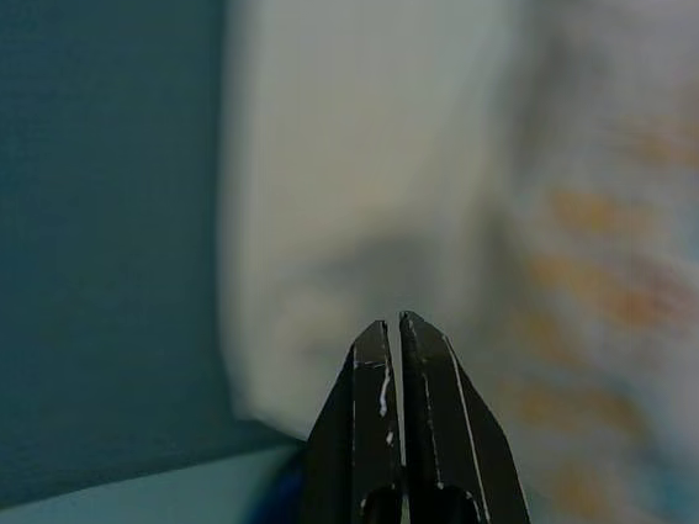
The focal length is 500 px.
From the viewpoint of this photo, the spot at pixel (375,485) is 6.7 centimetres away.
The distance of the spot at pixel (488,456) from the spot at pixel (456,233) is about 21.9 centimetres.
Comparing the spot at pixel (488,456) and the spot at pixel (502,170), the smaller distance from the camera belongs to the spot at pixel (488,456).
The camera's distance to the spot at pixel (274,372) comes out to 34.1 centimetres.
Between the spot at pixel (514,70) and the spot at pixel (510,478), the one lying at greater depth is the spot at pixel (514,70).
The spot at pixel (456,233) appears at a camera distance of 28.3 centimetres.
